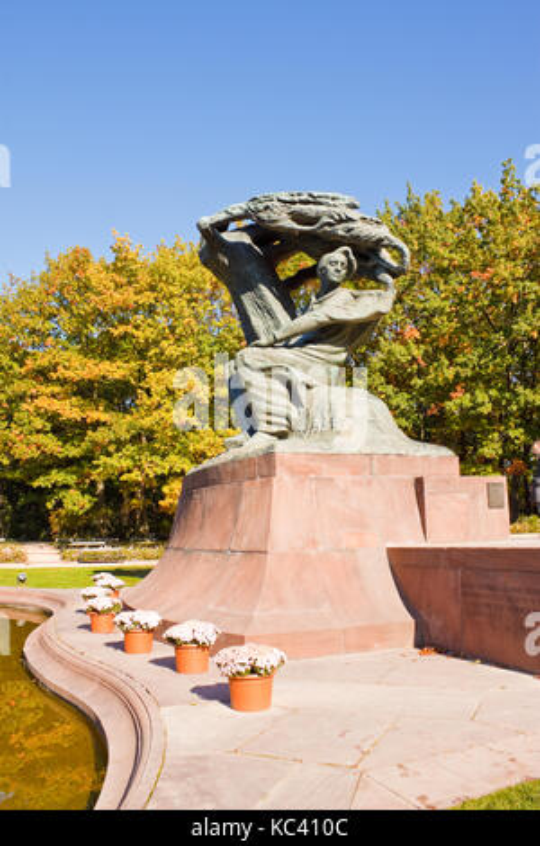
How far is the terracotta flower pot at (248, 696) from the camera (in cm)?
503.1
